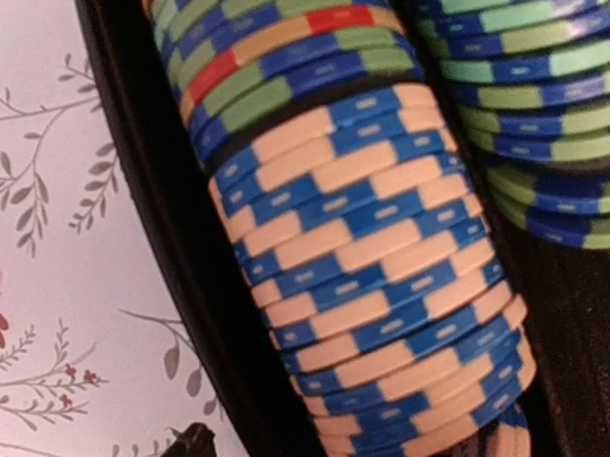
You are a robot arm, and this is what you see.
Required end-effector translation to the racked chips near (376,291)?
Answer: Right 0.5 centimetres, then up 5.6 centimetres, then back 1.7 centimetres.
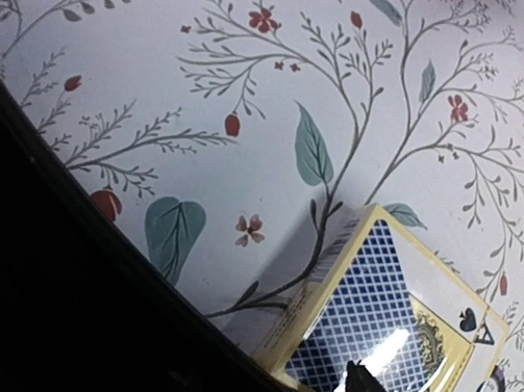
Required end-effector translation to the card deck near (393,321)?
Answer: Right 3.8 centimetres, then up 0.5 centimetres, then forward 1.8 centimetres.
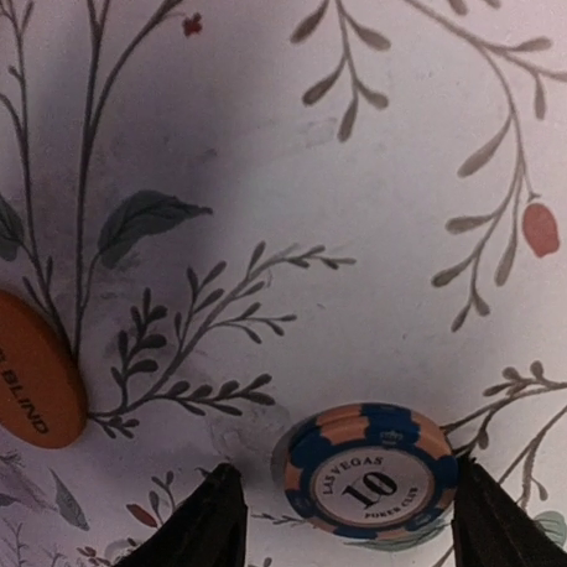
Required end-effector translation to the orange Big Blind disc near (17,368)?
Answer: Left 8.5 centimetres, then up 2.8 centimetres, then forward 0.2 centimetres.
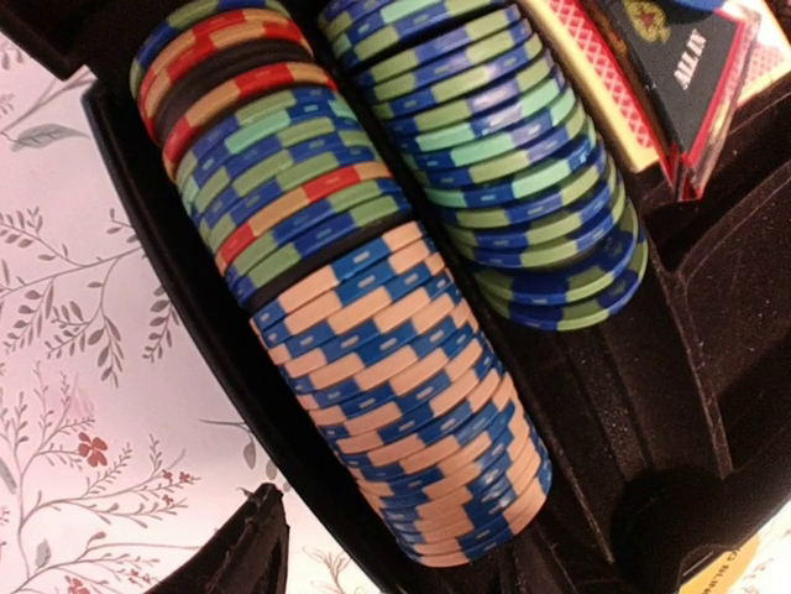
Required end-effector translation to the black plaque near (686,62)?
Answer: Right 7.2 centimetres, then up 10.5 centimetres, then forward 3.0 centimetres.
